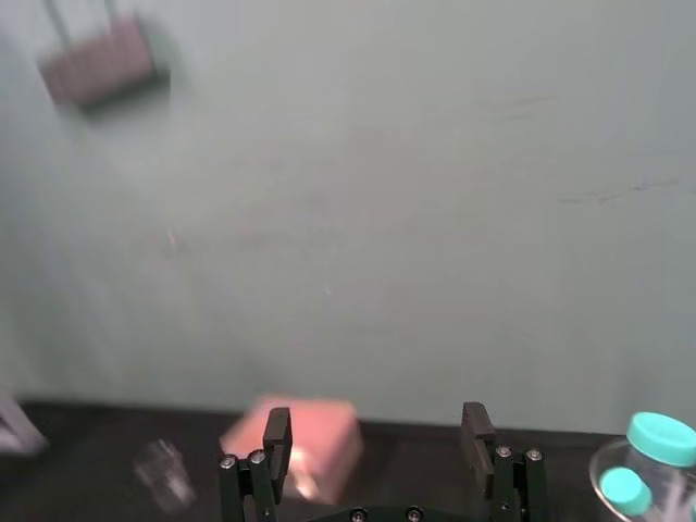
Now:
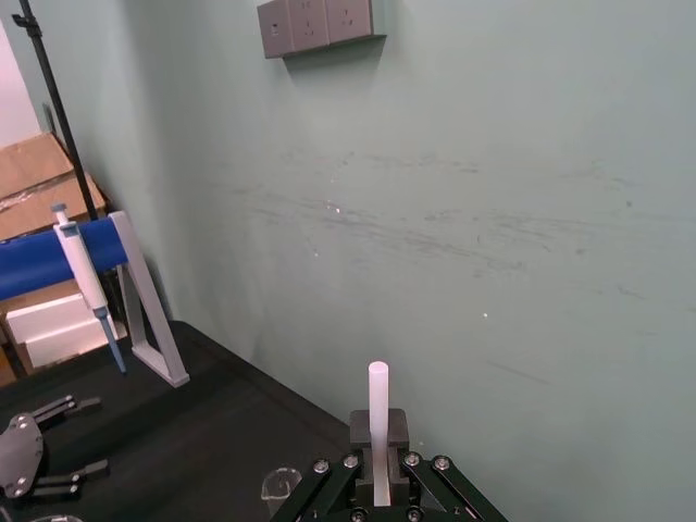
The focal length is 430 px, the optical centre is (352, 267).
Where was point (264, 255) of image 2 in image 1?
[111, 312]
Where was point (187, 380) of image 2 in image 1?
[46, 444]
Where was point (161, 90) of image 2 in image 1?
out of view
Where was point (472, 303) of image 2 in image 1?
[311, 281]
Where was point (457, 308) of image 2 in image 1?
[301, 290]
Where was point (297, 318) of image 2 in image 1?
[163, 365]
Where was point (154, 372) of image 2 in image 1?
[5, 452]
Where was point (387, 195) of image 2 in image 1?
[211, 210]
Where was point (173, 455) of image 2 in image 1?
[40, 506]
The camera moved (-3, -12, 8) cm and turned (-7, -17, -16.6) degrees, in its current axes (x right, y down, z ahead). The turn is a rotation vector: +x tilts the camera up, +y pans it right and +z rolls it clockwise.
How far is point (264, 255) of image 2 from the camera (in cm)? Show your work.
In image 1: (111, 312)
Lens distortion: small
With the camera's turn undone = (111, 312) rotated by (7, 17, 16.6) degrees = (261, 212)
Parallax in y = 212 - 255 = -43 px
Pixels from centre = 212 - 267 = -55 px
Depth = (focal length * move down - pixels from centre * move ahead) / parallax = (430 * (-12) - (-55) * 8) / (-43) = (-5160 - (-440)) / (-43) = -4720 / (-43) = 109.8 cm
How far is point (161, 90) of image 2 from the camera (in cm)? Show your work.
In image 1: out of view, so can't triangulate
Depth by eye ≈ 120.3 cm
